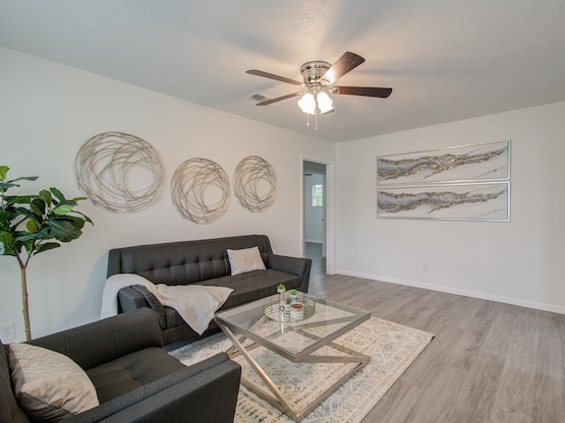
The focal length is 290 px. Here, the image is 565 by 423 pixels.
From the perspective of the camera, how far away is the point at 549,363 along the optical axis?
7.55ft

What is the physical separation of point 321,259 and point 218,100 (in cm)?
456

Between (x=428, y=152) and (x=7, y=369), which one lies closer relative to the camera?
(x=7, y=369)

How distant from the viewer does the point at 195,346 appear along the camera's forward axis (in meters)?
2.69

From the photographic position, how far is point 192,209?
3.55 meters

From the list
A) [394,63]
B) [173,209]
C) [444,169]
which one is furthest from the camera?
[444,169]

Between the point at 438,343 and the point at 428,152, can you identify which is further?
the point at 428,152

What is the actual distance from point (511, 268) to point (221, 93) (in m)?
4.16

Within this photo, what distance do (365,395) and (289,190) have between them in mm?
3190

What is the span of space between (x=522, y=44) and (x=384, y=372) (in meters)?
2.67

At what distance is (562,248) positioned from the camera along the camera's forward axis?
3308 mm

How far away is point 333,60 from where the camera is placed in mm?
2382

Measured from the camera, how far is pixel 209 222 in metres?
3.72

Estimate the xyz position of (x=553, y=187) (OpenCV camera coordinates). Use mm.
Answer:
(3213, -284, 3347)

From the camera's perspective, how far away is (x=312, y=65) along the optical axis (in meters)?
2.34

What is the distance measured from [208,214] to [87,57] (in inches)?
75.3

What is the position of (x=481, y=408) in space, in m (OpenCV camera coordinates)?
(1.28, 1.27, 1.83)

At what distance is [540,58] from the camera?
90.4 inches

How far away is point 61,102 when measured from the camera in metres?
2.67

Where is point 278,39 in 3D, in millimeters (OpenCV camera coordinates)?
(-26, -1246, 2114)

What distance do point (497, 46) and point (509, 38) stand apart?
103 mm

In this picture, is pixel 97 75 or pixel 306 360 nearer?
pixel 306 360

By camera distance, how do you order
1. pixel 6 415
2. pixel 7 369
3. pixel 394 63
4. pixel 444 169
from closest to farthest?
pixel 6 415, pixel 7 369, pixel 394 63, pixel 444 169
